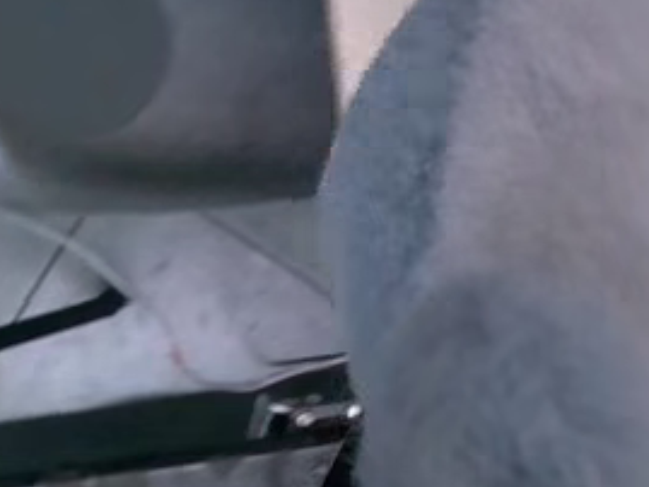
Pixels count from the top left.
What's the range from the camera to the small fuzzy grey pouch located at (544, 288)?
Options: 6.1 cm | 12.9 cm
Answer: 6.1 cm
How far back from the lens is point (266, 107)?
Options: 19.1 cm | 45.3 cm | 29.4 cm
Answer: 29.4 cm
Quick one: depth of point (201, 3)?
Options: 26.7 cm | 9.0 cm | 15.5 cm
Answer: 26.7 cm
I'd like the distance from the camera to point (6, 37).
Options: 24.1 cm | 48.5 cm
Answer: 24.1 cm
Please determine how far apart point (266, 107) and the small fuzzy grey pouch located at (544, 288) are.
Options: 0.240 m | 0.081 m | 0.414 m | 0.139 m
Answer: 0.240 m
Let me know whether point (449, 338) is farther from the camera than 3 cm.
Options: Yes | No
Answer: Yes
